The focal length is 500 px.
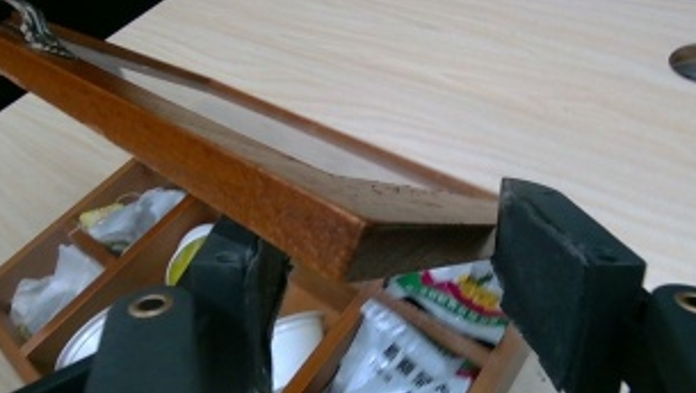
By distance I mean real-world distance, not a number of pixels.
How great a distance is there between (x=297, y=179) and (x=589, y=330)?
0.154 feet

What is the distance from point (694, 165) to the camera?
0.990ft

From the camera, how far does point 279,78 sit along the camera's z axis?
1.441ft

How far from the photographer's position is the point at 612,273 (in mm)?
69

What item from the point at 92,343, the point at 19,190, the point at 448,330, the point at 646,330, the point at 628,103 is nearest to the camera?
the point at 646,330

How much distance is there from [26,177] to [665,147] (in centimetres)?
48.7

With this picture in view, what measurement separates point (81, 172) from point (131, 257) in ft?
0.58

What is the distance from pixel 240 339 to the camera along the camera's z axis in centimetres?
7.3

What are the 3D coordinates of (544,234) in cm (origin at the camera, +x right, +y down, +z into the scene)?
(3.2, 0.6, 8.0)

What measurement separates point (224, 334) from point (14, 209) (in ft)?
1.33

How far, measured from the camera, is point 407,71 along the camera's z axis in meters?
0.41

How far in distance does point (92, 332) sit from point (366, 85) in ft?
0.88

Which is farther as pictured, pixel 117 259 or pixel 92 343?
pixel 117 259

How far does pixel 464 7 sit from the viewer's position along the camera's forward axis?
458 mm

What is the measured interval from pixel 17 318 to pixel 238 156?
0.29 metres

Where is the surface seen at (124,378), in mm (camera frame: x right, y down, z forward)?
(-25, 20, 54)

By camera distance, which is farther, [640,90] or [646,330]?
[640,90]

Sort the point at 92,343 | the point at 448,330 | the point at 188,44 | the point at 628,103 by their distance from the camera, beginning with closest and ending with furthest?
the point at 448,330 < the point at 92,343 < the point at 628,103 < the point at 188,44

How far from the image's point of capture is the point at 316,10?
1.652ft

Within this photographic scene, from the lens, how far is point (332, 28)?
477 millimetres

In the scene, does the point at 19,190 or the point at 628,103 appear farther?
the point at 19,190

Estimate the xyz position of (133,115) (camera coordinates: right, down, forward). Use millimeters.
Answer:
(-37, -14, 86)

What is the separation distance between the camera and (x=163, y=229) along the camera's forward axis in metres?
0.28
